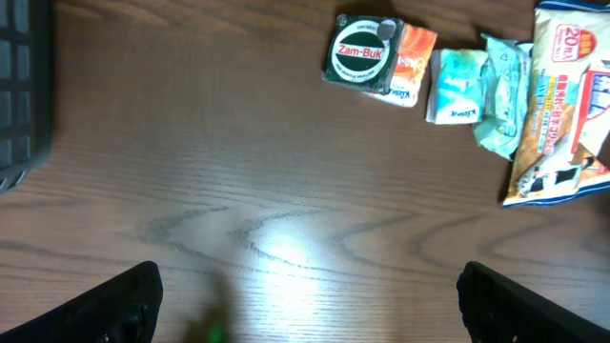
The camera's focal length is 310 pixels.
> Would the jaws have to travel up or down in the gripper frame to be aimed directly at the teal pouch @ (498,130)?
Down.
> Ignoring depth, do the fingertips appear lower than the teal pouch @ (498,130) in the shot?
Yes.
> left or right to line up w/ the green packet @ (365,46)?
Right.
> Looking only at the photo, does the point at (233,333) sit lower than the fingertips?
Yes.
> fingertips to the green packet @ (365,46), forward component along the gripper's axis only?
9 inches.
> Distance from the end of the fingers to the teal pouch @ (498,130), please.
11 inches.
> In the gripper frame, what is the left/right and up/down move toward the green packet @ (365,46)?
Right by 2 inches and up by 2 inches.
